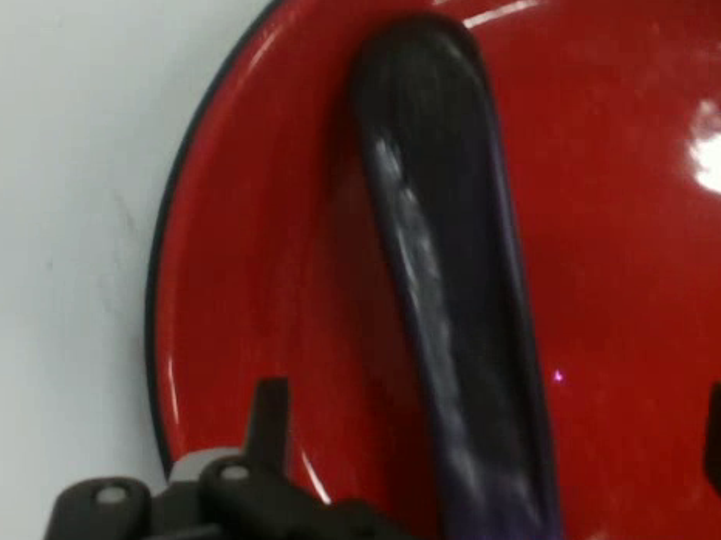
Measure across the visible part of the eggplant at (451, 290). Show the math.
True span ≈ 3.3 cm
Endpoints: (402, 301), (524, 276)
Span in the image = √((524 - 402)² + (301 - 276)²) = 125 px
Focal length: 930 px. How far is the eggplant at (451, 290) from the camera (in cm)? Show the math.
Distance = focal length × true span / span in the image = 930 × 3.3 / 125 = 24.6 cm
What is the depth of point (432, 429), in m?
0.25
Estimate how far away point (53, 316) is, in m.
0.28
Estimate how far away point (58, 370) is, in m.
0.28
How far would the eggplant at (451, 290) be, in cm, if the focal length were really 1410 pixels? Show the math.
Distance = focal length × true span / span in the image = 1410 × 3.3 / 125 = 37.2 cm
